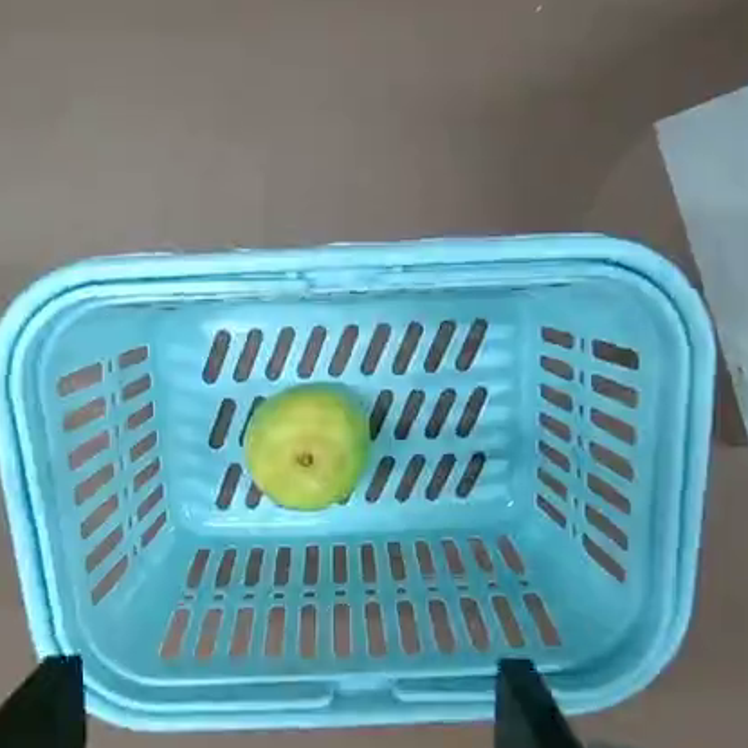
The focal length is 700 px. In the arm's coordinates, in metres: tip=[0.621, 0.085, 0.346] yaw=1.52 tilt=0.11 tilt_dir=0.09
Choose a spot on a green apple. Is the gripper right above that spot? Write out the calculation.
Green apple: pixel (305, 440)
Going straight down, the gripper lands at: (318, 417)
Gap right in the picture ≈ -0.007 m
Gap up in the picture ≈ -0.012 m
Picture right, in the arm's axes = (cos(yaw), sin(yaw)) = (cos(1.52), sin(1.52)) = (0.051, 0.999)
Picture up, in the arm's axes = (-sin(yaw), cos(yaw)) = (-0.999, 0.051)
Move = gap right × picture right + gap up × picture up = -0.007 × (0.051, 0.999) + (-0.012) × (-0.999, 0.051) = (0.012, -0.008) m
Goal = tip + move = (0.621, 0.085) + (0.012, -0.008) = (0.633, 0.077) m
Distance to move = √(0.012² + (-0.008)²) = 0.014 m
Lined up (within 0.02 m)? 0.014 < 0.02, so yes
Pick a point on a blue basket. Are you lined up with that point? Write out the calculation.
Blue basket: pixel (530, 370)
Going straight down, the gripper lands at: (318, 417)
Gap right in the picture ≈ 0.144 m
Gap up in the picture ≈ 0.021 m
Picture right, in the arm's axes = (cos(yaw), sin(yaw)) = (cos(1.52), sin(1.52)) = (0.051, 0.999)
Picture up, in the arm's axes = (-sin(yaw), cos(yaw)) = (-0.999, 0.051)
Move = gap right × picture right + gap up × picture up = 0.144 × (0.051, 0.999) + 0.021 × (-0.999, 0.051) = (-0.014, 0.145) m
Goal = tip + move = (0.621, 0.085) + (-0.014, 0.145) = (0.607, 0.230) m
Distance to move = √((-0.014)² + 0.145²) = 0.146 m
Lined up (within 0.02 m)? 0.146 ≥ 0.02, so no
